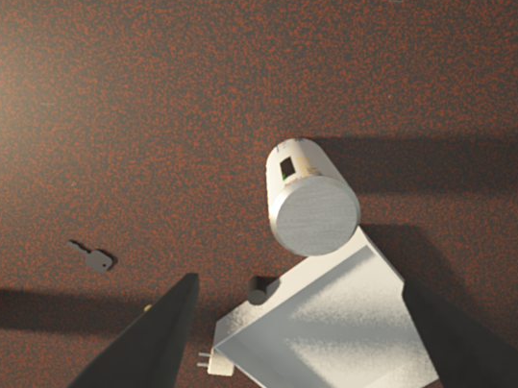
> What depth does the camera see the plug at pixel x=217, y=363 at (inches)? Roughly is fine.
It's 16 inches away.
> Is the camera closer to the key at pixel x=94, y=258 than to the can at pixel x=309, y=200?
No.
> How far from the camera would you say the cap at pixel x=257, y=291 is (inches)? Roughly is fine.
14 inches, roughly.
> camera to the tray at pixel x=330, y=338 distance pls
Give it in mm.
Around 424 millimeters.
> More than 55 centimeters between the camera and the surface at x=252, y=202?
No.
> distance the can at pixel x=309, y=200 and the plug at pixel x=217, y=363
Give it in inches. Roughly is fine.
Roughly 12 inches in a straight line.
